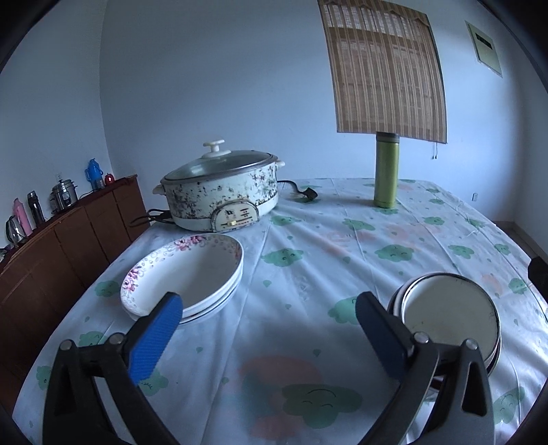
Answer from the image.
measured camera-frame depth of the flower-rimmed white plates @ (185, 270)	0.3 m
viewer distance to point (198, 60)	1.4 m
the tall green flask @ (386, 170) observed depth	0.4 m
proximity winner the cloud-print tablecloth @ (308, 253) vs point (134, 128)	The cloud-print tablecloth @ (308, 253)
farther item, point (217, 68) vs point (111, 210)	Point (111, 210)
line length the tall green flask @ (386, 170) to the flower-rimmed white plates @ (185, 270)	0.5 m
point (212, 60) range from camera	1.3 m
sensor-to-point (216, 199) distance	0.4 m
